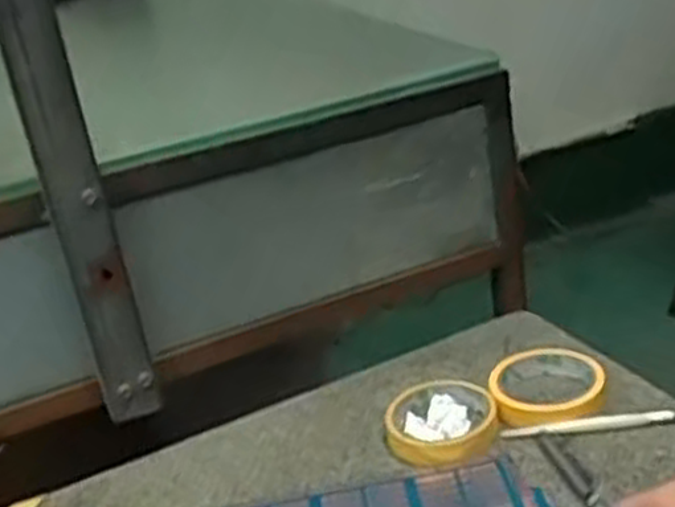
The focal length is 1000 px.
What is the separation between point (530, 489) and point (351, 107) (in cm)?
33.5

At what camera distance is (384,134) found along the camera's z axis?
0.834 m

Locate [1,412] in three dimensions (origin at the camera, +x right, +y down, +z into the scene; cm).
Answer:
(-24.5, 11.7, 74.9)

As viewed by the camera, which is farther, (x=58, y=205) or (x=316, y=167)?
(x=316, y=167)

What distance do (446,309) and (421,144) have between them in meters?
0.202

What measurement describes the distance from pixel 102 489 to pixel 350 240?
287 millimetres

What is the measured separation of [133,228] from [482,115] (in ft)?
1.004

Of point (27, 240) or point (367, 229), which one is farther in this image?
point (367, 229)

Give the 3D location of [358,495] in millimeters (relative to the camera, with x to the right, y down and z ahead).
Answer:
(15, 175, 713)

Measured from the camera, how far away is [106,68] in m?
1.564

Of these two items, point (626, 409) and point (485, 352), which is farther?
point (485, 352)

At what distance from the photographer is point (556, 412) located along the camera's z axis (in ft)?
2.504

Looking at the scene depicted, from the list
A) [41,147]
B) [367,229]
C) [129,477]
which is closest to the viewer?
[41,147]

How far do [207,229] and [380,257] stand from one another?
15.9 centimetres

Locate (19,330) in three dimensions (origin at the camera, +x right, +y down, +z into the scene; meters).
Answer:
(-0.232, 0.057, 0.752)

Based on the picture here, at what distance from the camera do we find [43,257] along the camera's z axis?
0.729 metres

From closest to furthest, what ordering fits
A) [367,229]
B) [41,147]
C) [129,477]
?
[41,147] → [129,477] → [367,229]

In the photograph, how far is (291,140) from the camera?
0.811m

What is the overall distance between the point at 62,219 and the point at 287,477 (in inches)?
9.83

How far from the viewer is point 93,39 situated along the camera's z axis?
1.527 meters

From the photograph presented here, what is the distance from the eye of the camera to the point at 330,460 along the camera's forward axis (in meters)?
0.767

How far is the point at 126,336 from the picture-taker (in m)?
0.765

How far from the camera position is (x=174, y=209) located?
800 millimetres
